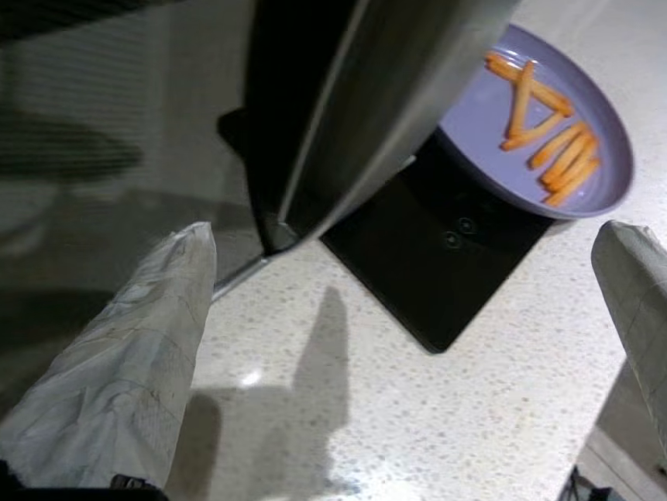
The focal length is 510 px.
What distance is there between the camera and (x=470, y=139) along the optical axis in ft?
1.186

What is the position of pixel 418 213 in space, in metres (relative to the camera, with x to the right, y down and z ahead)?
(0.055, -0.023, 0.319)

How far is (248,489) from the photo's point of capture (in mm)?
220

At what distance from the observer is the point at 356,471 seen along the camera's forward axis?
238 millimetres

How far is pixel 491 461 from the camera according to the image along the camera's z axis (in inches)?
10.24

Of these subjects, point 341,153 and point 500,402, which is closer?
point 341,153

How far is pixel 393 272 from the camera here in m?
0.293

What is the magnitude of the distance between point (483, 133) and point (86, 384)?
0.347 m

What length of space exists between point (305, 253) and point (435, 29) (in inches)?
7.45

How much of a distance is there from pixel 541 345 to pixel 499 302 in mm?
37

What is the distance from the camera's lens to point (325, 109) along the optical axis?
14.8cm

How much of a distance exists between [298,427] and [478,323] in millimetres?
127

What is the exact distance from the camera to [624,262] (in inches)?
3.85

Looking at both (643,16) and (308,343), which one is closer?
(308,343)

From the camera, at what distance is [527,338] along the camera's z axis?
305 millimetres

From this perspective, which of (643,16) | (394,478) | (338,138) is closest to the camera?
(338,138)

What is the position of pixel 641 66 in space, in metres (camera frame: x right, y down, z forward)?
(0.347, -0.208, 0.549)

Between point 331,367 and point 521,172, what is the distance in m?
0.210

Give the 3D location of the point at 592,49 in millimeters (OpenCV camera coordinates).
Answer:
(279, -216, 528)

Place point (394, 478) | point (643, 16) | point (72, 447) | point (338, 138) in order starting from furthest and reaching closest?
point (643, 16) → point (394, 478) → point (338, 138) → point (72, 447)

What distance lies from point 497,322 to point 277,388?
14.3cm

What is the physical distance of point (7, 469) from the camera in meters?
0.068

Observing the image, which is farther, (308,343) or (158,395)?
(308,343)
